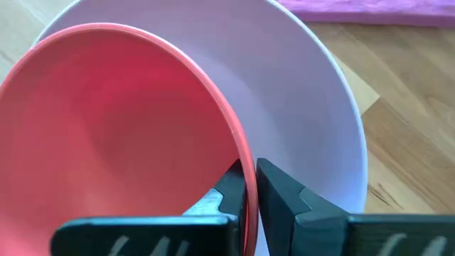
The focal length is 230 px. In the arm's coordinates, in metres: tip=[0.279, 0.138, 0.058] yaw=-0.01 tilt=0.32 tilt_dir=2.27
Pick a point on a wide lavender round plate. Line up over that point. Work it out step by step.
Wide lavender round plate: pixel (312, 107)
Going straight down, the gripper lands at: (263, 142)
Offset right in the image ≈ 0.033 m
Offset up in the image ≈ 0.027 m
Image right, in the arm's axes = (cos(yaw), sin(yaw)) = (cos(-0.01), sin(-0.01)) = (1.000, -0.010)
Image up, in the arm's axes = (-sin(yaw), cos(yaw)) = (0.010, 1.000)
Move = offset right × image right + offset up × image up = 0.033 × (1.000, -0.010) + 0.027 × (0.010, 1.000) = (0.033, 0.027) m
Target = tip + move = (0.279, 0.138) + (0.033, 0.027) = (0.312, 0.165) m
Length of the move = √(0.033² + 0.027²) = 0.043 m
Already lined up (within 0.02 m)? 0.043 ≥ 0.02, so no
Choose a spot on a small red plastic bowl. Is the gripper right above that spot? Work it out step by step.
Small red plastic bowl: pixel (121, 135)
Going straight down, the gripper lands at: (263, 142)
Offset right in the image ≈ -0.082 m
Offset up in the image ≈ 0.009 m
Image right, in the arm's axes = (cos(yaw), sin(yaw)) = (cos(-0.01), sin(-0.01)) = (1.000, -0.010)
Image up, in the arm's axes = (-sin(yaw), cos(yaw)) = (0.010, 1.000)
Move = offset right × image right + offset up × image up = -0.082 × (1.000, -0.010) + 0.009 × (0.010, 1.000) = (-0.082, 0.010) m
Target = tip + move = (0.279, 0.138) + (-0.082, 0.010) = (0.197, 0.148) m
Length of the move = √((-0.082)² + 0.010²) = 0.083 m
Lined up (within 0.02 m)? 0.083 ≥ 0.02, so no
